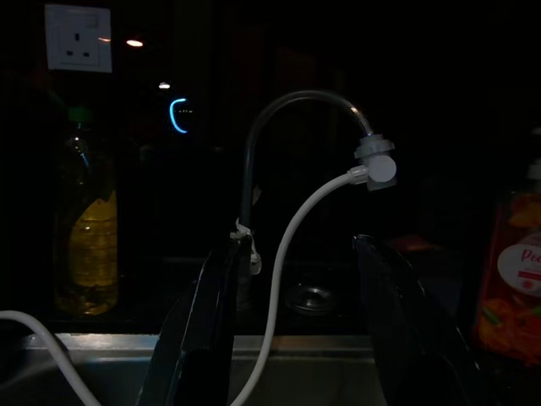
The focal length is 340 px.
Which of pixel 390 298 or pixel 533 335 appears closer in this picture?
pixel 390 298

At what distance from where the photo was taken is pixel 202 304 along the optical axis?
7.6 cm

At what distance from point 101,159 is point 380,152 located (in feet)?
1.151

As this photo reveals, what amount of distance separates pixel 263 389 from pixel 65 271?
312 millimetres

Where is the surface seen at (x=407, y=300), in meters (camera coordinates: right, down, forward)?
(0.030, 0.023, 0.075)

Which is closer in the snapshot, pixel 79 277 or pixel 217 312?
pixel 217 312

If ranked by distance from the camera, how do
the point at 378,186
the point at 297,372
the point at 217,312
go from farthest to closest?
the point at 297,372, the point at 378,186, the point at 217,312

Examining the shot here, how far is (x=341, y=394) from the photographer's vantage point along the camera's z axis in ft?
1.508

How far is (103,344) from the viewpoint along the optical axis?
43.6 cm

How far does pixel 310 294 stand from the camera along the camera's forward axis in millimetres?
539

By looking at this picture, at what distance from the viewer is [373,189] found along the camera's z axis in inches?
15.75

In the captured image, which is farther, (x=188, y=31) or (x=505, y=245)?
(x=188, y=31)

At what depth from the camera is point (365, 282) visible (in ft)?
0.317

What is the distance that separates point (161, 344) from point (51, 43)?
54.3cm

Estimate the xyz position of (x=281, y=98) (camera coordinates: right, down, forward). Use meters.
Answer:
(0.014, -0.123, 0.427)

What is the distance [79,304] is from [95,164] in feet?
0.638

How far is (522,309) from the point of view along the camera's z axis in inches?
16.30

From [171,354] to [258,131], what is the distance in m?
0.403

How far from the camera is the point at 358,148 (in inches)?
16.13

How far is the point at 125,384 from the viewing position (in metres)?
0.424

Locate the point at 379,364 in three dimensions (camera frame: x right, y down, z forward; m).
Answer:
(0.026, 0.040, 0.082)

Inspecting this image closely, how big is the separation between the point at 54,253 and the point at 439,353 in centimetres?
51.9

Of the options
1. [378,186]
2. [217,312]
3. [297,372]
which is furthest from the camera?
[297,372]
